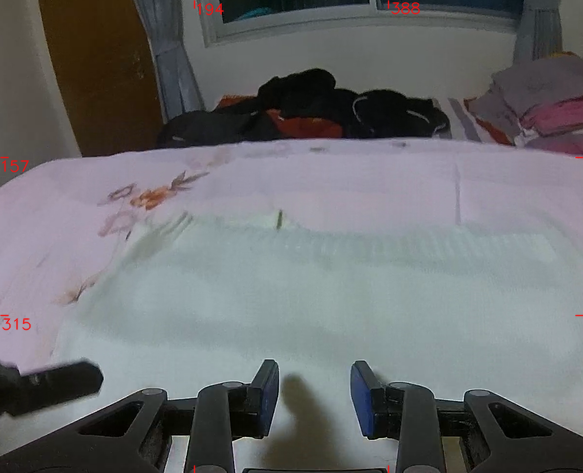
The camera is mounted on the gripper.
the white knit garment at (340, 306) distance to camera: 22 centimetres
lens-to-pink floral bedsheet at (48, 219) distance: 42 centimetres
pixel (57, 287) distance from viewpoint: 30 centimetres
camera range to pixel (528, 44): 128 centimetres
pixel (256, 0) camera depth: 162 centimetres
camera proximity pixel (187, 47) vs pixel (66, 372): Pixel (66, 372)
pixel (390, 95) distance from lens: 109 centimetres
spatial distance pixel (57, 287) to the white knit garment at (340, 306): 27 centimetres
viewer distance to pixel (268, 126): 111 centimetres
